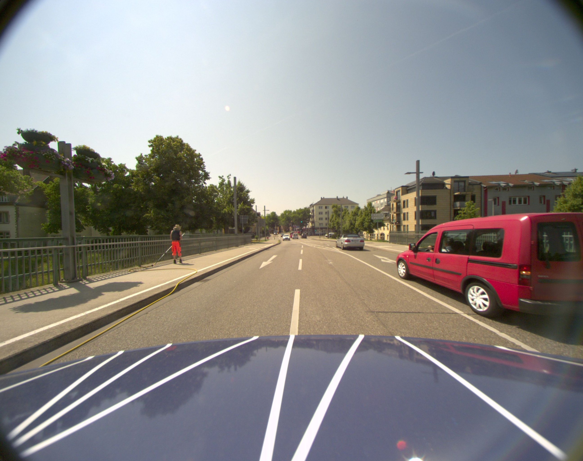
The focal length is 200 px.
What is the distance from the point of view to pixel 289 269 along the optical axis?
29.6 feet

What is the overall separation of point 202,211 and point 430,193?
130ft

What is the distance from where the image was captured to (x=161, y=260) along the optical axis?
9676 mm

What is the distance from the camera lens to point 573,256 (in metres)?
2.39

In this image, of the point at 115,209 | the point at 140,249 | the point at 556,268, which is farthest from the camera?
the point at 115,209

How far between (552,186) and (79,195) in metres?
76.4

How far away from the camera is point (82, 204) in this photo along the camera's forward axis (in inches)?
1097

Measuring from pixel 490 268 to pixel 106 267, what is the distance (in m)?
10.6

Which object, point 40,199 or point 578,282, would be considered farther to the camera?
point 40,199

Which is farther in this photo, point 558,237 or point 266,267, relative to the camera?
point 266,267

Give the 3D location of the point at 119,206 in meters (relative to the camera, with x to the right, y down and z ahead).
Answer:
(-23.44, -3.51, 27.69)

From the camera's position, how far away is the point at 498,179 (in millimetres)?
39943

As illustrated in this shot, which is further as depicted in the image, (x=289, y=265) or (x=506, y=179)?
(x=506, y=179)

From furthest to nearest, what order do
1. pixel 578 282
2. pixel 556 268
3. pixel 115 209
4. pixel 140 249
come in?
pixel 115 209 → pixel 140 249 → pixel 556 268 → pixel 578 282

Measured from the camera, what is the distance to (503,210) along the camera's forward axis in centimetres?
3719

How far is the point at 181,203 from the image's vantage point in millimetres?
26240

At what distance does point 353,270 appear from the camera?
8450 millimetres

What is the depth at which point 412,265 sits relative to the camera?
5724 mm

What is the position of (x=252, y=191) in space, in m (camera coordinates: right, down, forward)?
(-6.02, -6.21, 30.79)

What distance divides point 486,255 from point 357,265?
5904 mm

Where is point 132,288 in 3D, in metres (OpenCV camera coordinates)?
(-4.54, 1.59, 5.80)

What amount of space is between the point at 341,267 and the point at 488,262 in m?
5.51

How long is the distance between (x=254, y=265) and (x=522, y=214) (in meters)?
51.2
